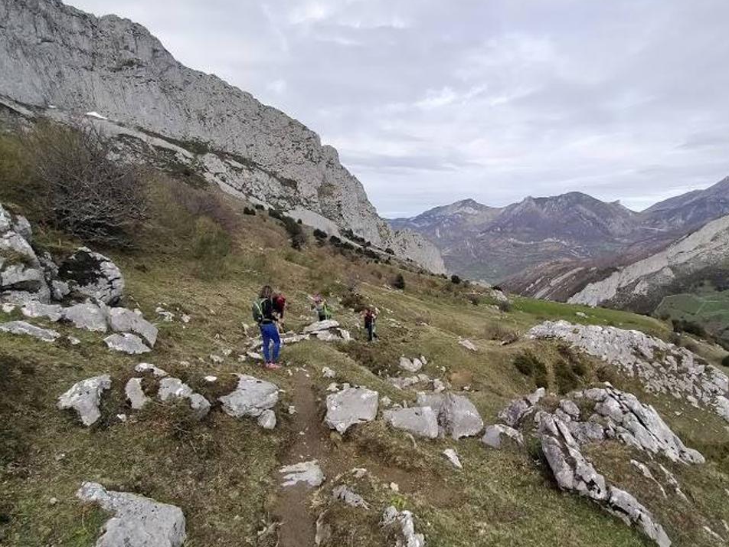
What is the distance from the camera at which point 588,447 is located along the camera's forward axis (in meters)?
14.6

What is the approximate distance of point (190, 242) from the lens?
37.4 metres

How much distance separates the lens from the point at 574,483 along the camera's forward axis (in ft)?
41.6

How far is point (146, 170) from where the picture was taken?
141 ft

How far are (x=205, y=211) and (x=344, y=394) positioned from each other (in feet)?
151

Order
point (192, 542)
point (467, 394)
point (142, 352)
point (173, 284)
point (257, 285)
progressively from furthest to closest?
1. point (257, 285)
2. point (173, 284)
3. point (467, 394)
4. point (142, 352)
5. point (192, 542)

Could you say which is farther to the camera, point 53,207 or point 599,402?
point 53,207

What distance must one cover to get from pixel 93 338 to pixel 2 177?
20.1 m

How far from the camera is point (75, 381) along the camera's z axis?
12007 millimetres

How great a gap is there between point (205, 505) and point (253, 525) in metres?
1.22

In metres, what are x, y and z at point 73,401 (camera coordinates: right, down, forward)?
(-7.31, 3.28, 11.10)

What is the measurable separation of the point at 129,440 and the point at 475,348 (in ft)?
90.9

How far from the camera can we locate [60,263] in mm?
20838

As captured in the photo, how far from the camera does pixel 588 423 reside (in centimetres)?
1631

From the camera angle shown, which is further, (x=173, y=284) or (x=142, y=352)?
(x=173, y=284)

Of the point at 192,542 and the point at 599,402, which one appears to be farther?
the point at 599,402

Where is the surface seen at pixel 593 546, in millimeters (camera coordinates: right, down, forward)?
(5982, 7127, 10584)

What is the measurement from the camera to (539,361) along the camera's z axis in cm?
3418

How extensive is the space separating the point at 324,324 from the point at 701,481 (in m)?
19.6

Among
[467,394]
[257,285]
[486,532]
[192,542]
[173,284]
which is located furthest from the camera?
[257,285]

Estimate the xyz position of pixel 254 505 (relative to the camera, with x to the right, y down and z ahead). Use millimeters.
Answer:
(-2676, 5707, 10428)

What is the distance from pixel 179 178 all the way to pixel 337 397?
249 feet

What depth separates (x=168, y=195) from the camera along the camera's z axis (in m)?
42.5
